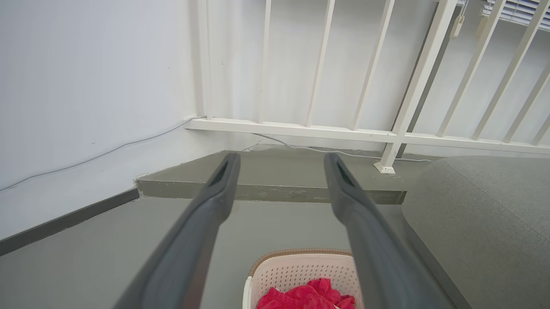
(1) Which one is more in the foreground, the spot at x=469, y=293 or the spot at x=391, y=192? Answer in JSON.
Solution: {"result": "spot at x=469, y=293"}
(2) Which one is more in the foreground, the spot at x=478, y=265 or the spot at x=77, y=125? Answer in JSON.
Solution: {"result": "spot at x=478, y=265"}
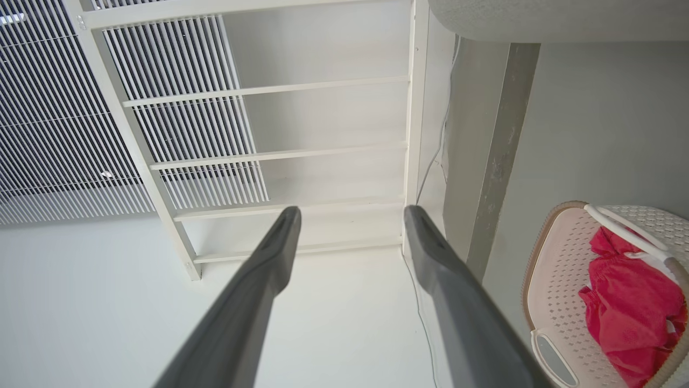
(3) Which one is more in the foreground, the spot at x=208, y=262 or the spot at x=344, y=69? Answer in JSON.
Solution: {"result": "spot at x=344, y=69"}
